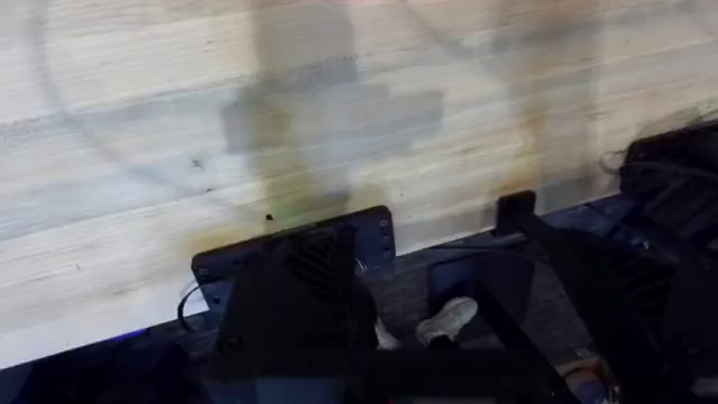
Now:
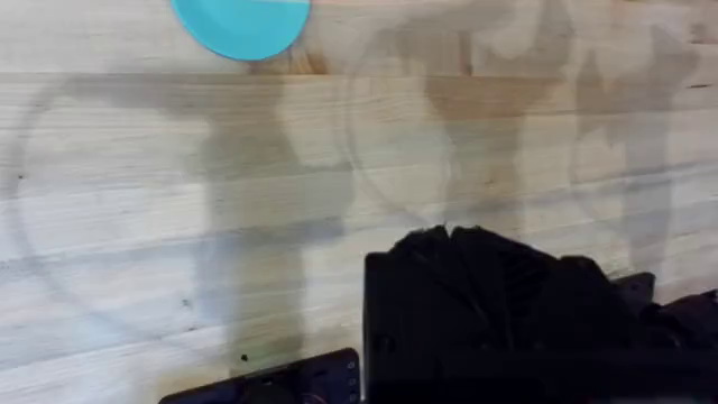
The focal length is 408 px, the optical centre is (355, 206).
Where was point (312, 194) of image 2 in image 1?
[321, 27]
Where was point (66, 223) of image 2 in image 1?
[45, 81]
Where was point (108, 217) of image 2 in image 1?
[88, 70]
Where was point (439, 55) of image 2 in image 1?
out of view
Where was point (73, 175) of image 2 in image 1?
[33, 21]
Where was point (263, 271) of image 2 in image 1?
[274, 125]
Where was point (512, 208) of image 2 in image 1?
[587, 29]
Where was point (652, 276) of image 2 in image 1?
out of view
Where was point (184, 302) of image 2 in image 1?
[194, 162]
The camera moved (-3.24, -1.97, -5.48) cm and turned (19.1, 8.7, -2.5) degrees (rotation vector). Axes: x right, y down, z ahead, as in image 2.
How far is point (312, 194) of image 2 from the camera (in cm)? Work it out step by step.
Same point in image 1: (321, 27)
Lens distortion: small
With the camera's turn undone = (321, 27) rotated by (-19.1, -8.7, 2.5) degrees = (267, 169)
Parallax in x = 267 - 312 = -45 px
Pixels from centre = 267 - 355 = -88 px
Depth = (focal length × move right - pixels from centre × move ahead) / parallax = (408 × (-3.24) - (-88) × (-5.48)) / (-45) = (-1321.92 - 482.24) / (-45) = -1804.16 / (-45) = 40.1 cm
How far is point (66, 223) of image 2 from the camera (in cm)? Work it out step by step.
Same point in image 1: (45, 81)
Lens distortion: small
With the camera's turn undone = (45, 81) rotated by (-19.1, -8.7, 2.5) degrees = (-41, 198)
Parallax in x = -41 - 66 = -107 px
Pixels from centre = -41 - 355 = -396 px
Depth = (focal length × move right - pixels from centre × move ahead) / parallax = (408 × (-3.24) - (-396) × (-5.48)) / (-107) = (-1321.92 - 2170.08) / (-107) = -3492 / (-107) = 32.6 cm
